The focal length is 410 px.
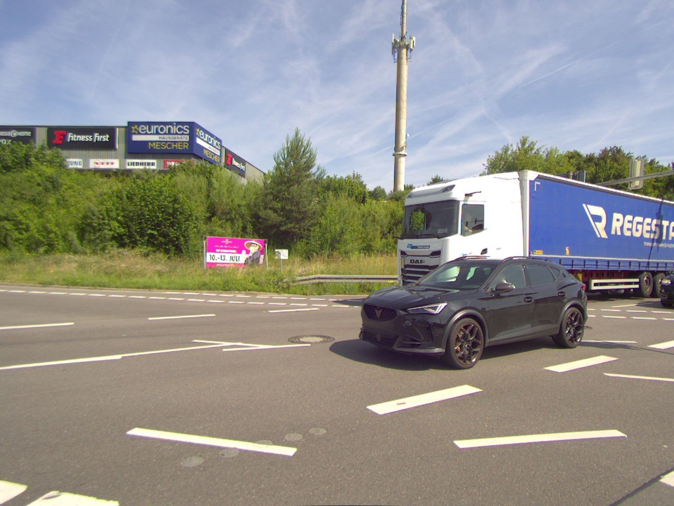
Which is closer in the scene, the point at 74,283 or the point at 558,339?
the point at 558,339

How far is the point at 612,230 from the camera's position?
49.4ft

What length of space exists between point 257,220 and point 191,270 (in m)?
10.1

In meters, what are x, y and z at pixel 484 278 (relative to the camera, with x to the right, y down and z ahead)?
(2.92, 0.48, 8.11)

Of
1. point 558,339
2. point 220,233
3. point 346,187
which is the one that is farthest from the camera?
point 346,187

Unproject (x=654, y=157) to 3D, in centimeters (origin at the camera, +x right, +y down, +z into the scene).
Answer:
(5023, -1452, 6392)

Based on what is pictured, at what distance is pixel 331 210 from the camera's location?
93.7 feet

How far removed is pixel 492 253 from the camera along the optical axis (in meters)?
11.6

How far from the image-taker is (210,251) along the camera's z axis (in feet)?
73.3

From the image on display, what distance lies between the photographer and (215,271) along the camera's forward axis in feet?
63.4

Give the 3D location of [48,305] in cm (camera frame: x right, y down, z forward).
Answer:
(-752, 132, 1110)

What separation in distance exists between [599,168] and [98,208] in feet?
193

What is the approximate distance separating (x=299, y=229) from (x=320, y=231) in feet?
5.59

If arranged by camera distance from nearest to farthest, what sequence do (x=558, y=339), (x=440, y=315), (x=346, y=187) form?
(x=440, y=315) < (x=558, y=339) < (x=346, y=187)

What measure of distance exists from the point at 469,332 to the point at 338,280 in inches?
477

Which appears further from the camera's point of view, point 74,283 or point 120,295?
point 74,283

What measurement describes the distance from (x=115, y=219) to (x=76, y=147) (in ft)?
88.9

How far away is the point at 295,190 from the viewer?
27.7m

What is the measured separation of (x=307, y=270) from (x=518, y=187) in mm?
10328

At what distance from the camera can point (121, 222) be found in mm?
22377

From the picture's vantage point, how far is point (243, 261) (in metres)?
21.1

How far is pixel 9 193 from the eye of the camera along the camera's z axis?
74.5 ft

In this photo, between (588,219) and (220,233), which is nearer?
(588,219)
